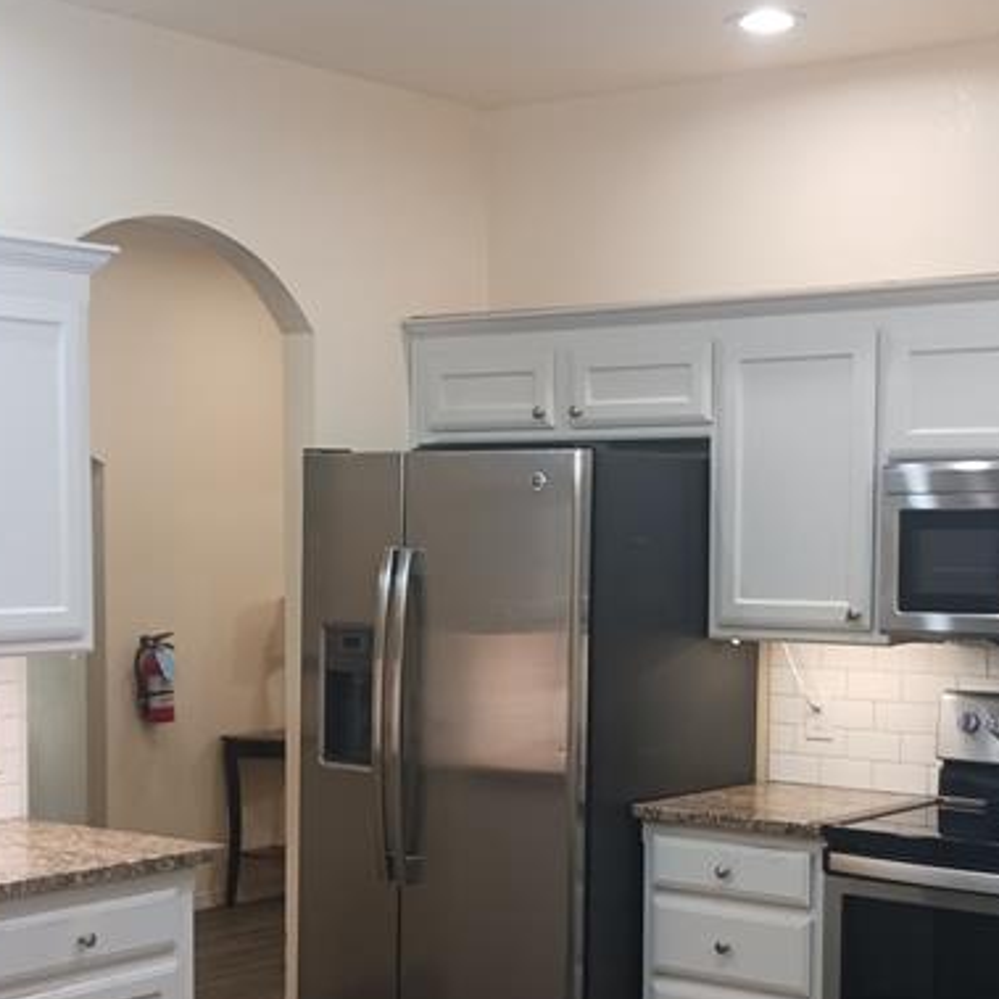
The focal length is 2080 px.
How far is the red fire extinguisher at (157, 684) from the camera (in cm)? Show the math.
Opposite edges: (153, 633), (155, 724)
Actual size ≈ 36.0 cm
Size in pixels = √((155 - 153)² + (724 - 633)²) = 91 px
Distance = focal length × actual size / size in pixels = 2080 × 36.0 / 91 = 822.9 cm
